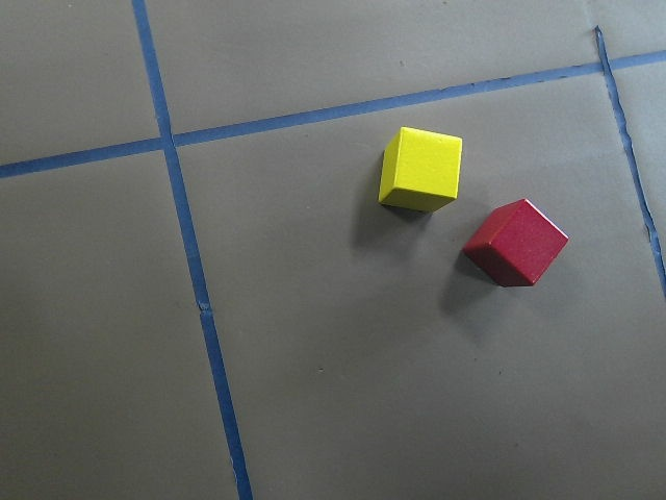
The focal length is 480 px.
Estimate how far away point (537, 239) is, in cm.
36.8
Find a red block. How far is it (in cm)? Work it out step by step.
Position in the image: (517, 243)
Endpoints: (489, 275), (543, 214)
Size in the image = sqrt((543 - 489)^2 + (275 - 214)^2) = 81 px
True size: about 6.5 cm
Distance from the camera = focal length * true size / size in the image = 480 * 6.5 / 81 = 38.5 cm
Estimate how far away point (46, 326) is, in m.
0.356
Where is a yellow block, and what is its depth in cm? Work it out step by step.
Position in the image: (421, 168)
Endpoints: (414, 209), (428, 131)
Size in the image = sqrt((428 - 414)^2 + (209 - 131)^2) = 79 px
True size: about 6.3 cm
Distance from the camera = focal length * true size / size in the image = 480 * 6.3 / 79 = 38.3 cm
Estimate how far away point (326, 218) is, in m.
0.396
